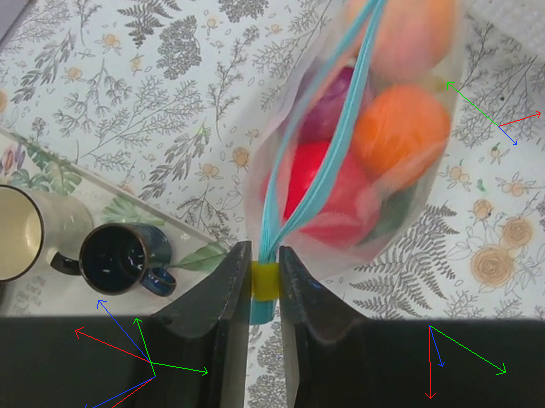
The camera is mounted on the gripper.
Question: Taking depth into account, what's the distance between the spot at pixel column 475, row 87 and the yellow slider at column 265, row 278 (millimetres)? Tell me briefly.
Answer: It comes to 350 mm.

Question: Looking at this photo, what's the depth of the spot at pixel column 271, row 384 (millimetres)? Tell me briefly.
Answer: I'd estimate 387 mm.

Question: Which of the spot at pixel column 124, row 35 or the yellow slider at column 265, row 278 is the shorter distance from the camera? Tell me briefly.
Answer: Looks like the yellow slider at column 265, row 278.

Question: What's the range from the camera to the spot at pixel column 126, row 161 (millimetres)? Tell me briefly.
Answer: 417 mm or so.

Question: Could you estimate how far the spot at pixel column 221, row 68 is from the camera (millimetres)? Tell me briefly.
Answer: Its depth is about 410 mm.

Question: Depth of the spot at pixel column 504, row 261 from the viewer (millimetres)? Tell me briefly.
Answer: Looks like 367 mm.

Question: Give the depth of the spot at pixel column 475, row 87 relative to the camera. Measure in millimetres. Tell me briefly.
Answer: It's 378 mm away.

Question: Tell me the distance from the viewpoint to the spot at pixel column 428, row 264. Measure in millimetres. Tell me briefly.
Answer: Estimated at 375 mm.

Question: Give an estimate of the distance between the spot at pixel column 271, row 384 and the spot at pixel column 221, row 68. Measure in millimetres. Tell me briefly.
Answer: About 344 mm.

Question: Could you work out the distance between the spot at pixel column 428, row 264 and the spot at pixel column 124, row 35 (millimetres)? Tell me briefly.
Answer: 418 mm

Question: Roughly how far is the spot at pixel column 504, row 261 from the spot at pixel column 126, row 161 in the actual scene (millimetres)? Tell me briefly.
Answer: They're about 410 mm apart.

